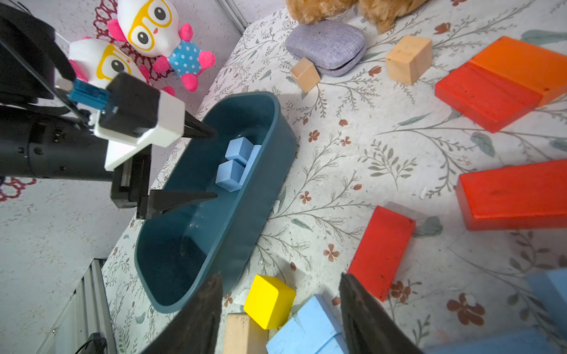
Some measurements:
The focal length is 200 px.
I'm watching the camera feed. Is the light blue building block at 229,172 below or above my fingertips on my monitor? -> above
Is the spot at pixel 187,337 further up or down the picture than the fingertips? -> down
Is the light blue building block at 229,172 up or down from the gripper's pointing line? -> down
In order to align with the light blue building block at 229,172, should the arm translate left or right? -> left
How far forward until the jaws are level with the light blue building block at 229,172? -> around 18.5 centimetres
